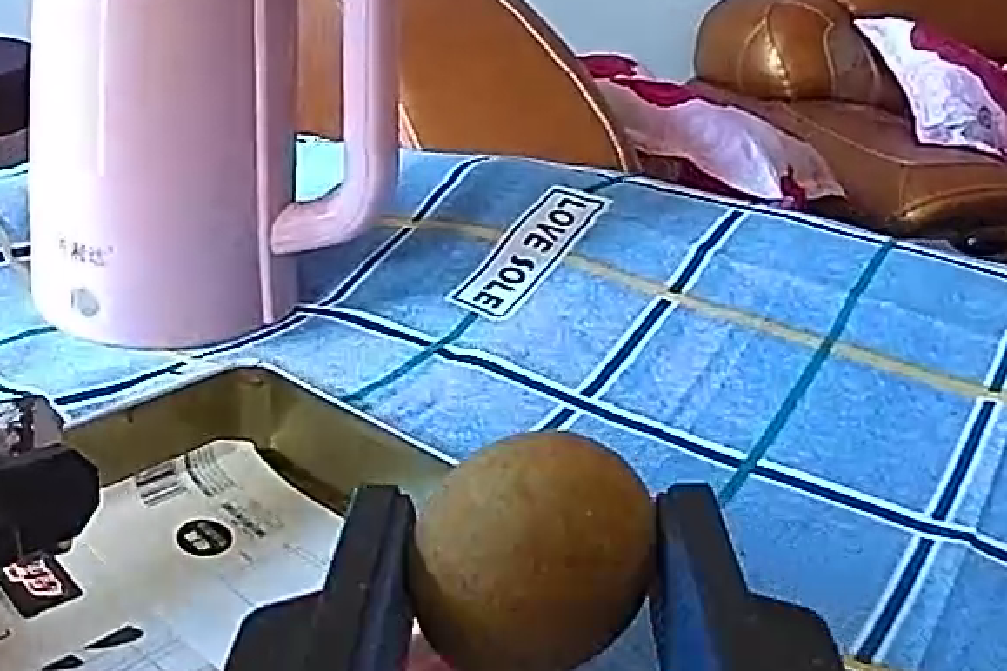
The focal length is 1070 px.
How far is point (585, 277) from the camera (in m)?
0.507
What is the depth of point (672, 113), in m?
1.548
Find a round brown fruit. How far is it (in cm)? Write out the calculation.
Pixel: (533, 583)
Endpoints: (426, 639), (636, 475)
Apparent size = √((636 − 426)² + (639 − 475)²) = 266 px
Physical size ≈ 2.8 cm
Depth = focal length × physical size ÷ apparent size = 1070 × 2.8 ÷ 266 = 11.3 cm
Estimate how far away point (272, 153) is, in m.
0.484
